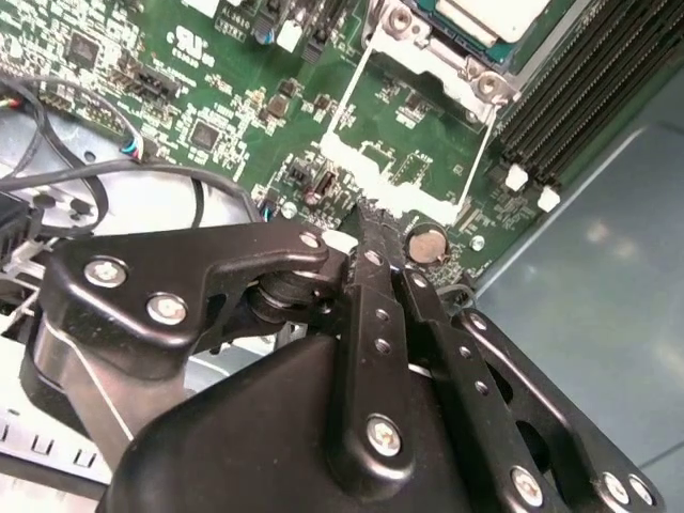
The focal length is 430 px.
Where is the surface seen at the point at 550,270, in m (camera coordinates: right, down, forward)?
(0.098, 0.008, 0.197)

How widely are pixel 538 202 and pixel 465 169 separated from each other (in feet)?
0.12

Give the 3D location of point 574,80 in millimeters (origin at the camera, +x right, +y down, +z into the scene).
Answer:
(101, -75, 180)

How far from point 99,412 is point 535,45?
19.6 cm

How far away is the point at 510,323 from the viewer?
205 mm

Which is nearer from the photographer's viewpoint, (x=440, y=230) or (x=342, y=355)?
(x=342, y=355)

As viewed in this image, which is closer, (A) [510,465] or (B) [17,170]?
(A) [510,465]

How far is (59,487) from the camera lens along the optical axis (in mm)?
204

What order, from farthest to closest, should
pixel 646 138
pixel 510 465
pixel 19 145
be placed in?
pixel 19 145, pixel 646 138, pixel 510 465

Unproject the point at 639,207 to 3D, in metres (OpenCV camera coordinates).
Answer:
(0.121, -0.019, 0.169)

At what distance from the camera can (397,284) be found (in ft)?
0.42

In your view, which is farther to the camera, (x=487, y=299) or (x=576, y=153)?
(x=487, y=299)

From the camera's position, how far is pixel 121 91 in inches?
7.34

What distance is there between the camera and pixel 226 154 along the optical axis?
0.662ft

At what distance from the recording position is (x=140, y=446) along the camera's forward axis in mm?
53

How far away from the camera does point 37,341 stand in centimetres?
7.1

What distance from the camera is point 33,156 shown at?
0.21 metres

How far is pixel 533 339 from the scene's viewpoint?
18.7 cm

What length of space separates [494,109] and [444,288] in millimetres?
95

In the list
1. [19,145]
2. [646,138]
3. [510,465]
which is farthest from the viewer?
[19,145]

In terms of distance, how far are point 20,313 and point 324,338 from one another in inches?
6.19

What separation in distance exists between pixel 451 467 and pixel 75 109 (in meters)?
0.21
